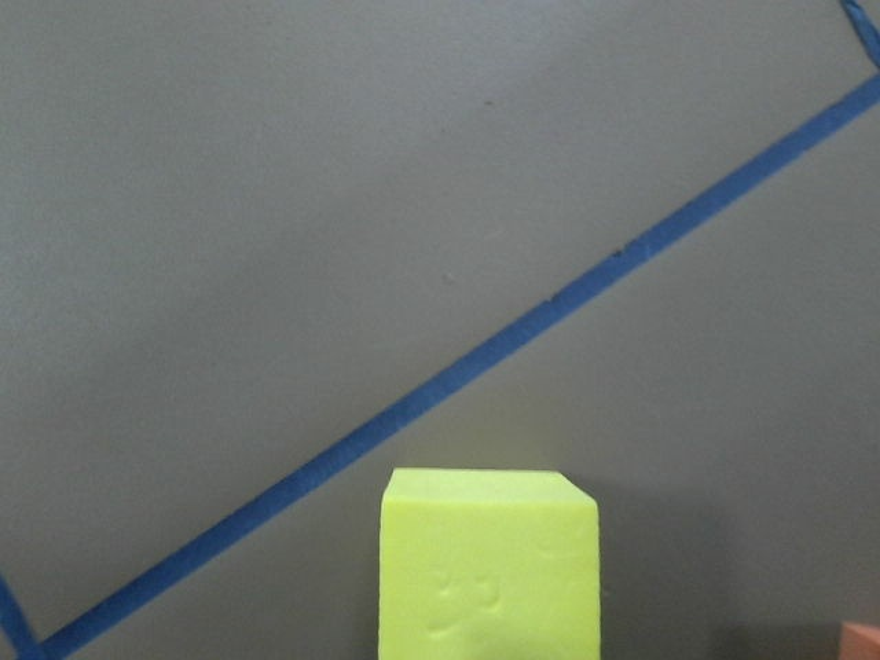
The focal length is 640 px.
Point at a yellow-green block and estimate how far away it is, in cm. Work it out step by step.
Position in the image: (490, 550)
Endpoints: (381, 564), (598, 564)
Apparent size = 598 − 381 = 217 px
Real size ≈ 6.1 cm
Depth = focal length × real size ÷ apparent size = 640 × 6.1 ÷ 217 = 18.0 cm
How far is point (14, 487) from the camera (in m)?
0.24
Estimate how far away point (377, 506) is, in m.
0.24
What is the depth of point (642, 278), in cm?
24.6
